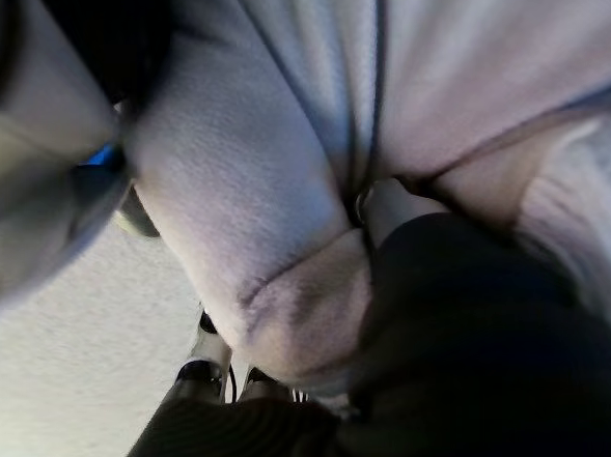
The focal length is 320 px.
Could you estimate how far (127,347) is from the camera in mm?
368

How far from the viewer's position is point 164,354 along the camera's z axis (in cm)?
38.0

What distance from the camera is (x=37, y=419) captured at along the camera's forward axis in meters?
0.355

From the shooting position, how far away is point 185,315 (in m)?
0.381

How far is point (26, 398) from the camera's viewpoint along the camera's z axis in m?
0.350

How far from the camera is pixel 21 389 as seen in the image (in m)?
0.348

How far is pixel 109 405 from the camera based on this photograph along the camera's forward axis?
37.1cm

